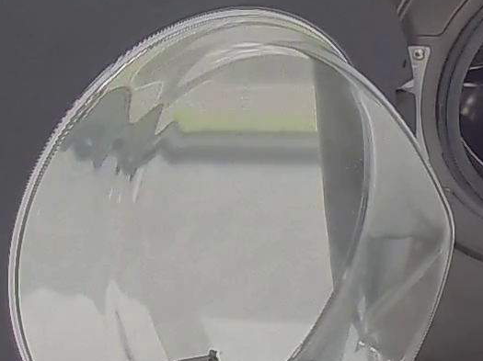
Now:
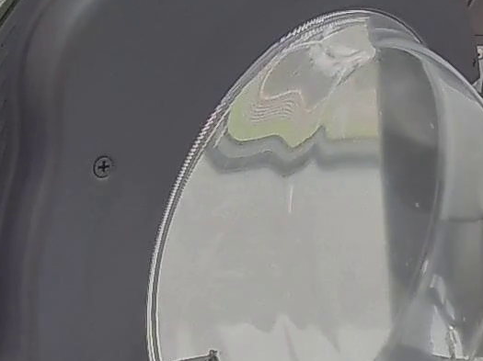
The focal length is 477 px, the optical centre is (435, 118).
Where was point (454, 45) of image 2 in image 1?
[372, 45]
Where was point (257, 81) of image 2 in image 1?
[121, 77]
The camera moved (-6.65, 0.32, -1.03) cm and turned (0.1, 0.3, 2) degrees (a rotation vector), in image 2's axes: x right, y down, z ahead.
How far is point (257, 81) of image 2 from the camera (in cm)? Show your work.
Same point in image 1: (121, 77)
Lens distortion: too large to triangulate
Depth ≈ 20.4 cm
